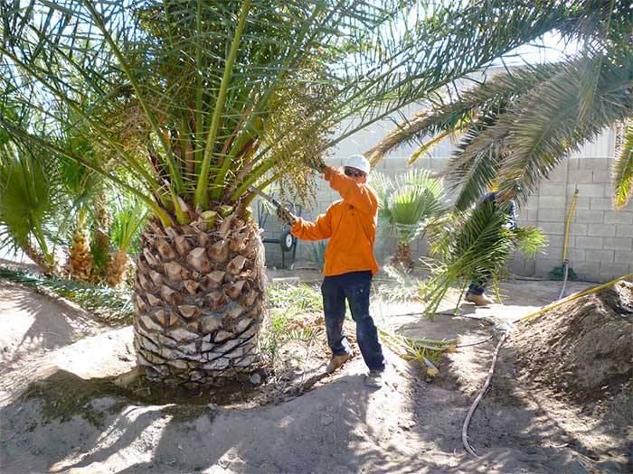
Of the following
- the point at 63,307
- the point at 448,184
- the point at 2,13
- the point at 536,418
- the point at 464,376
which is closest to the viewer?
the point at 2,13

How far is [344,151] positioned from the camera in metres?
14.0

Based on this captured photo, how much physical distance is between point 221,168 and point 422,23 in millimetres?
1637

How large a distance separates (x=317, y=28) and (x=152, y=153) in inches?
57.4

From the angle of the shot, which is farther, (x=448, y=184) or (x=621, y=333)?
(x=448, y=184)

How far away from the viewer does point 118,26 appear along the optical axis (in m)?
3.23

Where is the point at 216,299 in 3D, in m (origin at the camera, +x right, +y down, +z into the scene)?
(-0.69, 0.43, 3.91)

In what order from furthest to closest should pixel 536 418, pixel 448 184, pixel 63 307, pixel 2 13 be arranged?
1. pixel 448 184
2. pixel 63 307
3. pixel 536 418
4. pixel 2 13

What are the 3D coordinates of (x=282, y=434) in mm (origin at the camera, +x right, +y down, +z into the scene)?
(-204, 1192, 3434)

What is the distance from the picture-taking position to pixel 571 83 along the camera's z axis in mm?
4332

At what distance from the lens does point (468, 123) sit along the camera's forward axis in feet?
19.7

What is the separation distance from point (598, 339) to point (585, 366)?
10.1 inches

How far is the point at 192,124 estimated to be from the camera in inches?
151

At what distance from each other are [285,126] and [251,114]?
12.8 inches

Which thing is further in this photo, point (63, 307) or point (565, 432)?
point (63, 307)

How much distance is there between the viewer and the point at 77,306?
6.13 meters

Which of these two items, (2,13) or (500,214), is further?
(500,214)

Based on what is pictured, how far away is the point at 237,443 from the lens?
335 cm

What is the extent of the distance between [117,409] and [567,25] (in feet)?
13.8

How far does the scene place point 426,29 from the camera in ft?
12.2

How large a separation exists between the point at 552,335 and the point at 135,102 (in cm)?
377

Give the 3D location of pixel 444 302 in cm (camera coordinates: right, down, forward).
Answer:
(160, 81, 712)

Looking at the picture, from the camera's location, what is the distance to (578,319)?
4715 mm
